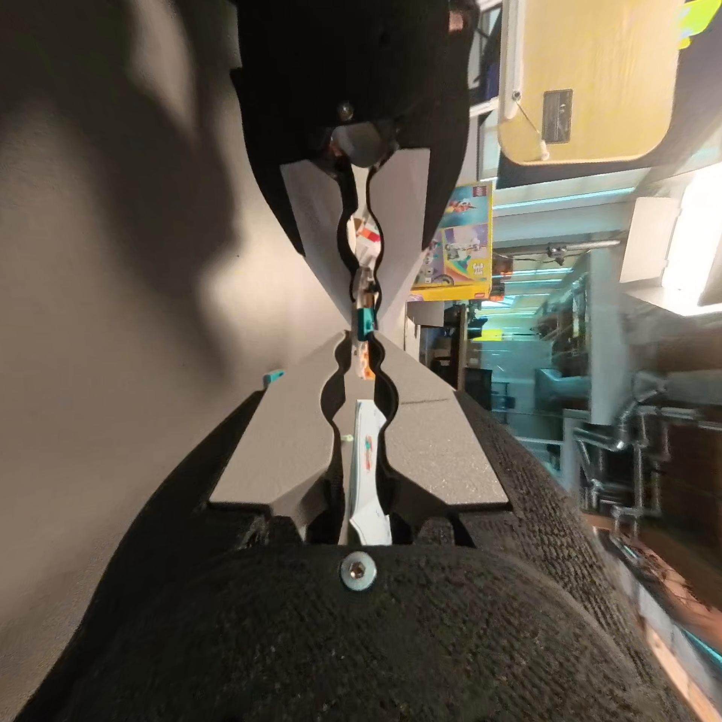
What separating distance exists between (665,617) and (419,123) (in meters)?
4.825

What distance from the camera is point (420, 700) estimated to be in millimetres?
38

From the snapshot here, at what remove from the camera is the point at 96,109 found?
0.332 feet

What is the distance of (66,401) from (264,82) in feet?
0.427

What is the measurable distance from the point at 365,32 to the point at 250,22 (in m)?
0.040

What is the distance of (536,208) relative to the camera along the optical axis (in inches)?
183.83

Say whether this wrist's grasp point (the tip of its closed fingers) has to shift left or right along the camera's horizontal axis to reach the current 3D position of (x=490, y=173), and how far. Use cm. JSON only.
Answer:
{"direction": "right", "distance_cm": 171.5}

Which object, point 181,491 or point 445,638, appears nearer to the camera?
point 445,638

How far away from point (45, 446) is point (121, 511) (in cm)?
3.7

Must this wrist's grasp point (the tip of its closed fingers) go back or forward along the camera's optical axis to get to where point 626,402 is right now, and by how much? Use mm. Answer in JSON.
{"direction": "forward", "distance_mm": 4050}

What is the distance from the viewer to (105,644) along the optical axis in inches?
1.79

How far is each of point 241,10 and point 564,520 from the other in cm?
17.5

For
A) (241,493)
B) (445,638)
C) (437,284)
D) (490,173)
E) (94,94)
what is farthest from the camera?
(490,173)

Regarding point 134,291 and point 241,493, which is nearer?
point 241,493

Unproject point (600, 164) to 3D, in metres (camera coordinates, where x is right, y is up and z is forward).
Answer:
(1.440, 1.181, 1.820)

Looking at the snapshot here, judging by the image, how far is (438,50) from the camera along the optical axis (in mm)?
100

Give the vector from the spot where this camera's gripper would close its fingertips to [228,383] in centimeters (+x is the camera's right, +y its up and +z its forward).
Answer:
(-7.0, -2.6, 0.6)

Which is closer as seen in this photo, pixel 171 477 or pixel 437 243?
pixel 171 477

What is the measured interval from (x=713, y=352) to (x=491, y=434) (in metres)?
4.866

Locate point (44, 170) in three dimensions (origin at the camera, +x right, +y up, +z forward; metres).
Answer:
(-0.093, 0.056, 0.089)

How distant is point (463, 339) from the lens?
2.365 metres

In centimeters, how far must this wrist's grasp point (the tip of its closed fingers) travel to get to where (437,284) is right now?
35.8

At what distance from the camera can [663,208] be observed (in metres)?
0.633

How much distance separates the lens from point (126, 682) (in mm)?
39

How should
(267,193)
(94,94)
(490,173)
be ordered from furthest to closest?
(490,173)
(267,193)
(94,94)

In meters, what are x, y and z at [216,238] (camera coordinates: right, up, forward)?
(-0.071, 0.061, 0.150)

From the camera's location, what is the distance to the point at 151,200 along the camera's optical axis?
11.9cm
